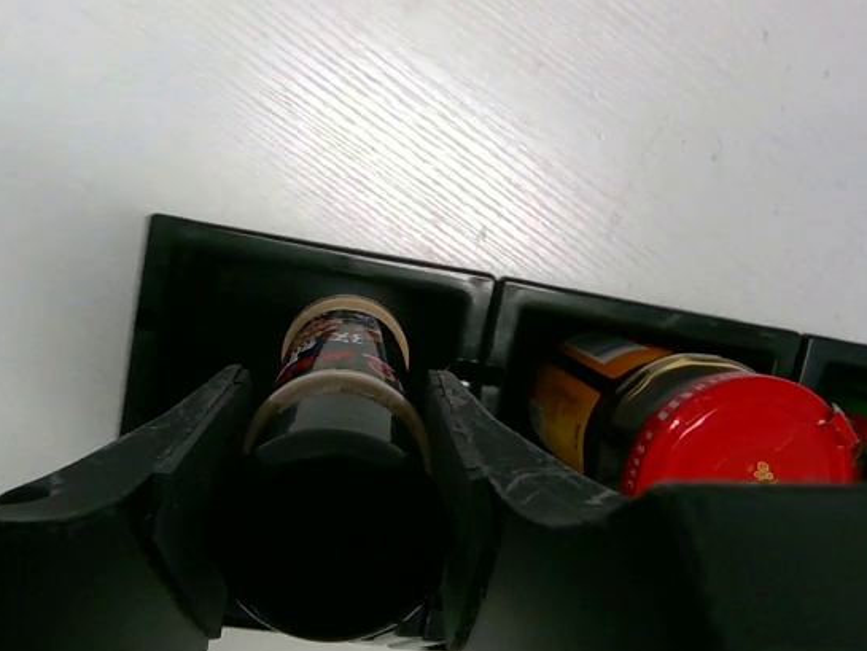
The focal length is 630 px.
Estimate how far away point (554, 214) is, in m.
0.29
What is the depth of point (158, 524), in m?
0.08
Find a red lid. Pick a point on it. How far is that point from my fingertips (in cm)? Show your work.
Where the fingertips would meet: at (339, 382), depth ≈ 14.9 cm
Red lid: at (743, 428), depth ≈ 16.7 cm
Ahead = object depth - fingertip depth = 16.7 - 14.9 = 1.8 cm
Right of the fingertips ≈ 10.9 cm
Down from the fingertips ≈ 1.5 cm
Total distance = √(ahead² + right² + down²) = √(1.8² + 10.9² + 1.5²) = 11.1 cm
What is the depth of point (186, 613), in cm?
9.3
